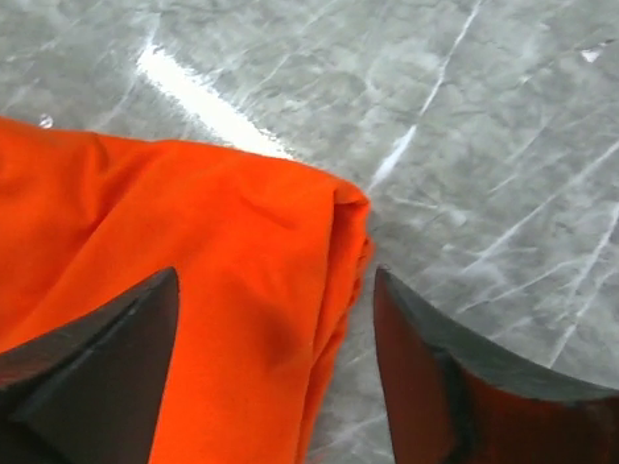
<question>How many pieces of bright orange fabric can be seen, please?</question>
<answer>There is one piece of bright orange fabric.</answer>
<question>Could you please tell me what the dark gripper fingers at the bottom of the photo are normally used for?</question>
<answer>They are normally used for grasping and holding objects.</answer>
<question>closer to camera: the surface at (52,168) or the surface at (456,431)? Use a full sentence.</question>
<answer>For the surface at (52,168) versus the surface at (456,431), closer to the camera is the surface at (456,431).</answer>
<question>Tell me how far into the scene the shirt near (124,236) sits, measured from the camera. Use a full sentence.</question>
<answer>The camera is separated from the shirt near (124,236) by 21.9 centimetres.</answer>
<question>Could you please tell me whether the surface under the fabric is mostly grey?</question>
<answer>Yes, it is.</answer>
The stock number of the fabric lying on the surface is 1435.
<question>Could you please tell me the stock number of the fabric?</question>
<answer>The stock number of the fabric is 1435.</answer>
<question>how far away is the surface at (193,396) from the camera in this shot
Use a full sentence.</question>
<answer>The range from the camera to the surface at (193,396) is 21.4 centimetres.</answer>
